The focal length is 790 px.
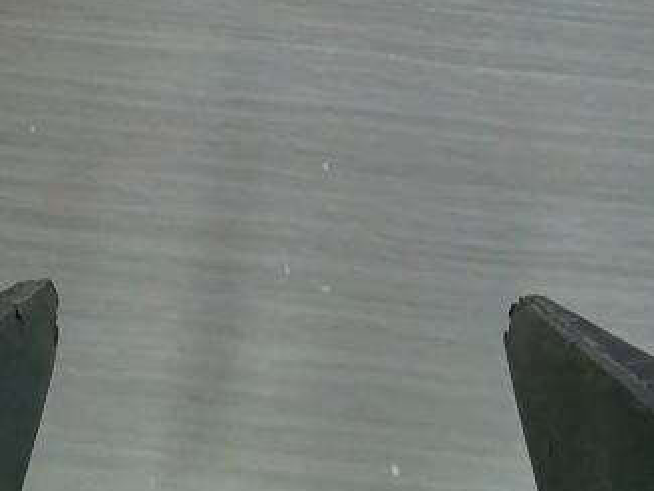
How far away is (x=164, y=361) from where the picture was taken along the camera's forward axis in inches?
14.87

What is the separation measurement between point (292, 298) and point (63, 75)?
6.71 inches

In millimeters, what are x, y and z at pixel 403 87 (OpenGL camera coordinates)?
(40, 83, -415)

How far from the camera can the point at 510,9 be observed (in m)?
0.428

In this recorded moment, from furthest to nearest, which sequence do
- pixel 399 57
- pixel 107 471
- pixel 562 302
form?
pixel 399 57, pixel 562 302, pixel 107 471

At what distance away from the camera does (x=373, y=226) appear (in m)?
0.397

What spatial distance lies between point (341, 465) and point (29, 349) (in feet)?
0.843

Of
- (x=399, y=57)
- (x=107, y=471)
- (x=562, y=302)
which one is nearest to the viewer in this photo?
(x=107, y=471)

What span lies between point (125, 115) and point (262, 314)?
12.7 centimetres

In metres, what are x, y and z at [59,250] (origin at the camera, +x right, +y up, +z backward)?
(-0.134, -0.002, -0.388)

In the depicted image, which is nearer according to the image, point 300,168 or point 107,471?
point 107,471

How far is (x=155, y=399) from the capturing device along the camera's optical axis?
37.3 centimetres

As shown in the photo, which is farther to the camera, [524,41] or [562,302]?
[524,41]

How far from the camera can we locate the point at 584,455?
11.4 centimetres

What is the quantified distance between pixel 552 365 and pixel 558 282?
278 mm

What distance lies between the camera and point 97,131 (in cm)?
40.2

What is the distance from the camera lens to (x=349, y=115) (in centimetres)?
41.0

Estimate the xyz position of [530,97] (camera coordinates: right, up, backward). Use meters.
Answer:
(0.107, 0.078, -0.417)

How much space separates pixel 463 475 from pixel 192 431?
128 millimetres

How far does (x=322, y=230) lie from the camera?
396 mm

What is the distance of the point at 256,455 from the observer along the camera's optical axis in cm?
37.0

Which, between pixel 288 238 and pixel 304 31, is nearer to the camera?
pixel 288 238

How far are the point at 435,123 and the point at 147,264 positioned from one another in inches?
6.45
